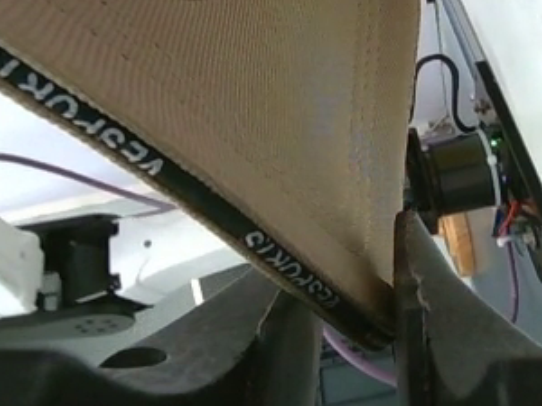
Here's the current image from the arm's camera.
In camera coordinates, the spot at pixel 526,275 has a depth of 59.8 centimetres.
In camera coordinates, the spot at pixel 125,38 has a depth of 9.5 centimetres.
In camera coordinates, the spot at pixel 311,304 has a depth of 10.6 centimetres.
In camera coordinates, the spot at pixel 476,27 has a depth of 59.6 centimetres.
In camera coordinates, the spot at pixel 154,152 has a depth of 8.9 centimetres.
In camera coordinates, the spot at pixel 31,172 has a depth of 97.0 centimetres.
